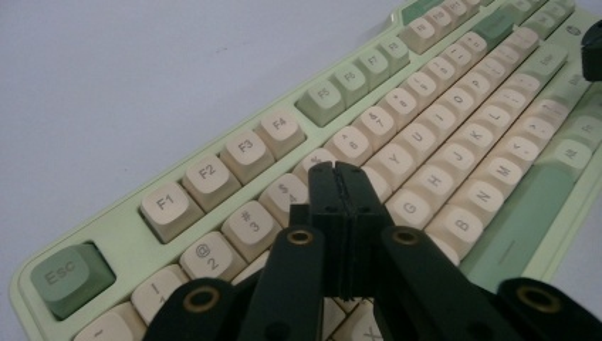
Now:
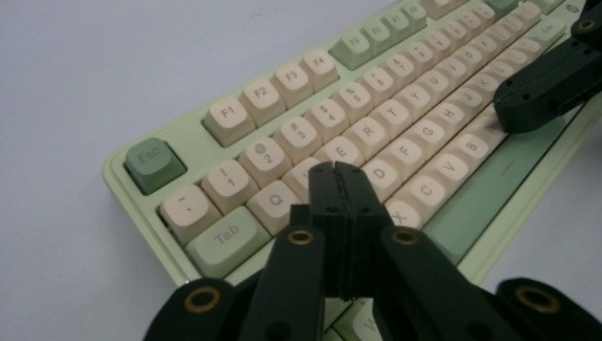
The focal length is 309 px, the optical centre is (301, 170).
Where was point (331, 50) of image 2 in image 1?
[297, 102]
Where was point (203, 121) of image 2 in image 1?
[139, 209]
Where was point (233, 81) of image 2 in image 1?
[192, 135]
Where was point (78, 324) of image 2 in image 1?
out of view
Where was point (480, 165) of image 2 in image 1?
[474, 246]
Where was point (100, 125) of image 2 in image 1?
[34, 200]
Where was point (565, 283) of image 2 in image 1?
out of view
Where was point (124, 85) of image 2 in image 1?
[67, 147]
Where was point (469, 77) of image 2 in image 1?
[459, 126]
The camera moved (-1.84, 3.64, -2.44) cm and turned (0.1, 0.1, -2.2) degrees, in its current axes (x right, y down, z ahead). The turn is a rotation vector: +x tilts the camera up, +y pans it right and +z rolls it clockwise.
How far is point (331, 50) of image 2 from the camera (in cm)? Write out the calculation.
In image 1: (297, 102)
Lens distortion: small
Without the rotation = (297, 102) rotated by (-0.1, -0.1, 2.2) degrees = (299, 102)
Shift in y = 102 - 50 = 52 px
Pixels from centre = 102 - 170 = -68 px
Depth = (focal length * move down - pixels from centre * move ahead) / shift = (309 * 3.64 - (-68) * (-2.44)) / 52 = (1124.76 - 165.92) / 52 = 958.84 / 52 = 18.4 cm
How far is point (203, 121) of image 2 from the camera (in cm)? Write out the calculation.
In image 1: (139, 209)
Lens distortion: small
Without the rotation = (139, 209) rotated by (-0.1, -0.1, 2.2) degrees = (137, 203)
Shift in y = 203 - 121 = 82 px
Pixels from centre = 203 - 170 = 33 px
Depth = (focal length * move down - pixels from centre * move ahead) / shift = (309 * 3.64 - 33 * (-2.44)) / 82 = (1124.76 - (-80.52)) / 82 = 1205.28 / 82 = 14.7 cm
